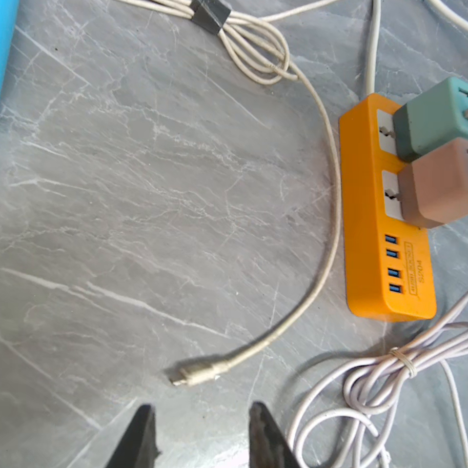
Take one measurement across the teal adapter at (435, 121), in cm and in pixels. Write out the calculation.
Real size ~ 3.9 cm
Endpoints: (426, 91), (443, 144)
Apparent size = sqrt((443 - 426)**2 + (144 - 91)**2) = 56 px
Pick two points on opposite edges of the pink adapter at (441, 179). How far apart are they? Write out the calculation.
Real size ~ 4.6 cm
Endpoints: (434, 150), (453, 221)
Apparent size = sqrt((453 - 434)**2 + (221 - 150)**2) = 73 px
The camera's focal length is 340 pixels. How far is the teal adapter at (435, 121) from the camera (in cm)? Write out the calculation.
Distance = focal length * real size / apparent size = 340 * 3.9 / 56 = 23.7 cm
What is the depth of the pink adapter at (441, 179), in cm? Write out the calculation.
Distance = focal length * real size / apparent size = 340 * 4.6 / 73 = 21.4 cm
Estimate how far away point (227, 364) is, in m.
0.199
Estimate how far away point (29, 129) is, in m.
0.193
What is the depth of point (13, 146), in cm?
18.7
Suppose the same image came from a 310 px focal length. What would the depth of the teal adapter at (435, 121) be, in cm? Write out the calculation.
Distance = focal length * real size / apparent size = 310 * 3.9 / 56 = 21.6 cm
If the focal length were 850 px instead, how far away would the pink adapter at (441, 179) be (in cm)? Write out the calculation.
Distance = focal length * real size / apparent size = 850 * 4.6 / 73 = 53.6 cm
